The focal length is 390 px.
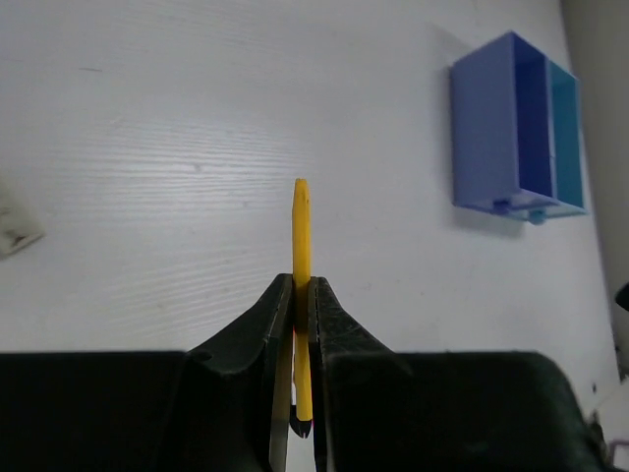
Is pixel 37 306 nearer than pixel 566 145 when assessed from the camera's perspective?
Yes

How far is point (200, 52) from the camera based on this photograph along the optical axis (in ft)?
0.872

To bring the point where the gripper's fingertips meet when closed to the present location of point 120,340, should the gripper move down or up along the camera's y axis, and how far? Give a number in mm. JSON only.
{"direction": "down", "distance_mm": 41}

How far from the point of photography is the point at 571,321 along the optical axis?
0.544 meters

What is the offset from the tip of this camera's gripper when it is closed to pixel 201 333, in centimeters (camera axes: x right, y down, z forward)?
(-6.9, 4.4, 9.9)

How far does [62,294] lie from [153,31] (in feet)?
0.571

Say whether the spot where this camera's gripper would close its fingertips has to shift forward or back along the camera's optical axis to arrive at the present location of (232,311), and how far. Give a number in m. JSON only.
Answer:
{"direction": "forward", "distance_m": 0.112}

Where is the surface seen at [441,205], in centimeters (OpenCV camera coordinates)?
(13.0, -3.8, 40.1)

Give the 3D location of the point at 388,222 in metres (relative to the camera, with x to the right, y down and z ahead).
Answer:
(0.066, -0.017, 0.355)

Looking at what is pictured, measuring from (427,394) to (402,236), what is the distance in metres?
0.340

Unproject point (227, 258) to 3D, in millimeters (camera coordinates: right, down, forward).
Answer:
(-62, 11, 264)

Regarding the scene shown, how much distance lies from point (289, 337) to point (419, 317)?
277 mm

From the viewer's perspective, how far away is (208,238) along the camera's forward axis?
0.845 feet

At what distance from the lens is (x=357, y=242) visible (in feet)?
1.085

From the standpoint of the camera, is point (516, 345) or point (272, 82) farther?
point (516, 345)

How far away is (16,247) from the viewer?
0.621ft

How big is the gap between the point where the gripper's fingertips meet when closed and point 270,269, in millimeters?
135

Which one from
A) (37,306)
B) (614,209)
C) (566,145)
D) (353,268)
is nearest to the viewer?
(37,306)

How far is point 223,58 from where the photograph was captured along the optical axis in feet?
0.904

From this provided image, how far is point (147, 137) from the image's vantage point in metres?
0.241

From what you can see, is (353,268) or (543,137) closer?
(353,268)

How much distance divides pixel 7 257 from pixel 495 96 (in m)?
0.411

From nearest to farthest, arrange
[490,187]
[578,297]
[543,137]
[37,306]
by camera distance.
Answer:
[37,306]
[490,187]
[543,137]
[578,297]

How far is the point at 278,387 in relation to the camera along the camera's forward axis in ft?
0.289

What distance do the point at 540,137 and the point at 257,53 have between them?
309mm

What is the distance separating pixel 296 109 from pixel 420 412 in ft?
0.993

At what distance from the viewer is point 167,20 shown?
0.255 metres
